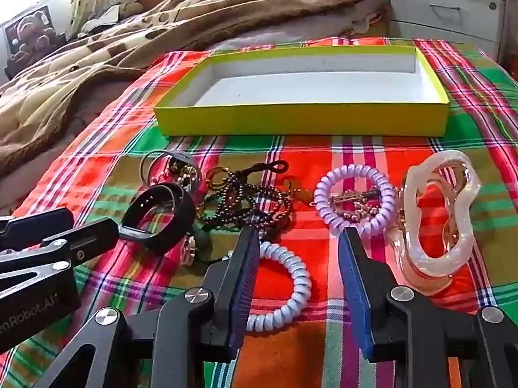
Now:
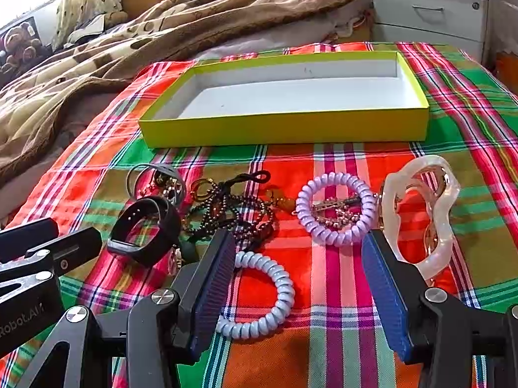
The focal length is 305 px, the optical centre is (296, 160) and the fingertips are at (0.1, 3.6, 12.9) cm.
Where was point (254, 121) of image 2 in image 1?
[271, 111]
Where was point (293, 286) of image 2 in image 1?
[310, 279]
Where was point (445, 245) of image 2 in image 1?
[466, 241]
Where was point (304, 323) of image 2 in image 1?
[320, 316]
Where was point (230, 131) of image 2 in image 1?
[247, 120]
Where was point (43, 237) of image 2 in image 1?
[59, 226]
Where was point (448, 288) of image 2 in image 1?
[466, 285]
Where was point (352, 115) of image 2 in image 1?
[370, 108]
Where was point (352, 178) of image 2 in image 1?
[372, 171]
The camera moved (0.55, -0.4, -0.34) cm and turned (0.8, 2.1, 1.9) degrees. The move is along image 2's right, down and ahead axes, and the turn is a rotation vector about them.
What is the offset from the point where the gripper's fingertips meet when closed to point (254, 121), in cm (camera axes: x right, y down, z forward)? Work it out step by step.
Match in image 1: (271, 111)
Lens distortion: small
With the camera's turn undone = (271, 111) rotated by (-0.8, -2.1, -1.9) degrees = (258, 116)
Shift in y = 116 - 121 = -5 px, too small to triangulate
Depth ~ 26.2 cm
Right of the camera = (x - centre x) * depth / focal length = (254 - 296) * 26.2 / 305 = -3.6 cm
Down from the camera = (y - centre y) * depth / focal length = (121 - 160) * 26.2 / 305 = -3.4 cm
From the fingertips = (right, down, depth) - fingertips = (-3.6, -3.4, 26.2) - (0.1, 3.6, 12.9) = (-3.7, -7.0, 13.3) cm
Between the fingers? no
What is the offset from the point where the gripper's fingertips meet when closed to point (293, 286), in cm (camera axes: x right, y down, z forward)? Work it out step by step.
Match in image 1: (310, 279)
Lens distortion: small
With the camera's turn undone = (310, 279) rotated by (-0.8, -2.1, -1.9) degrees = (303, 283)
Shift in x = 303 - 293 = 10 px
Pixels from centre = 303 - 296 = 7 px
Depth = (focal length * move right - pixels from centre * move ahead) / shift = (305 * 0.55 - 7 * (-0.34)) / 10 = (167.75 - (-2.38)) / 10 = 170.13 / 10 = 17.0 cm
Right of the camera ~ -0.1 cm
Down from the camera ~ 7.5 cm
From the fingertips = (right, down, depth) - fingertips = (-0.1, 7.5, 17.0) - (0.1, 3.6, 12.9) = (-0.2, 3.9, 4.1) cm
Between the fingers? no
